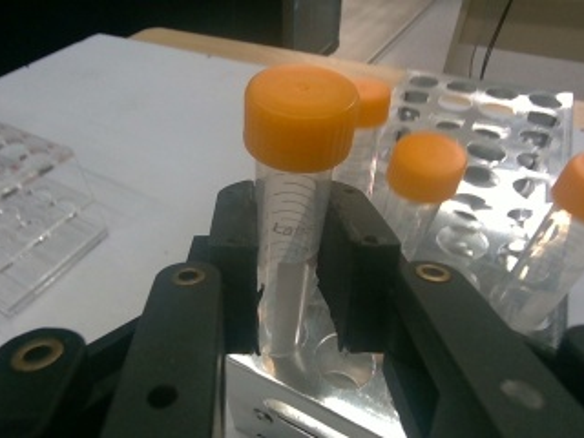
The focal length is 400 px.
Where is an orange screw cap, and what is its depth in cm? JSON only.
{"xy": [427, 166], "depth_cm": 11.1}
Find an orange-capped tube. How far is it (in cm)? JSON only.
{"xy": [300, 95], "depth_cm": 5.9}
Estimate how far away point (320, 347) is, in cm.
13.1
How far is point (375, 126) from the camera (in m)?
0.145
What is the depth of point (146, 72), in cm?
47.3
